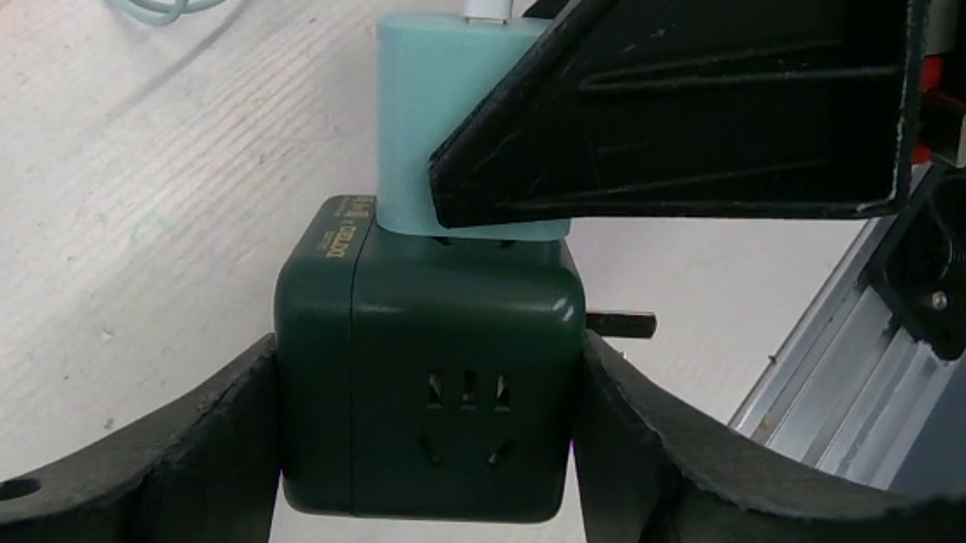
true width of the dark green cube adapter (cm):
5.6
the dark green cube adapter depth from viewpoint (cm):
12.4
